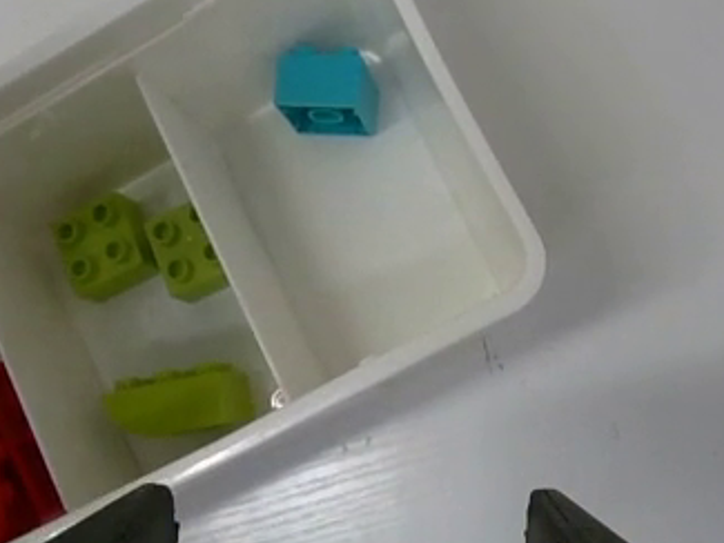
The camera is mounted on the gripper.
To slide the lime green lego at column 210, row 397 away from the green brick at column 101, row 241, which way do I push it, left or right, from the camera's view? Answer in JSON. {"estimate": "right"}
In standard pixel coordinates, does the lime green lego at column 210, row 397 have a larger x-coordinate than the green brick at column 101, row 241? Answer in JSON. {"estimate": "yes"}
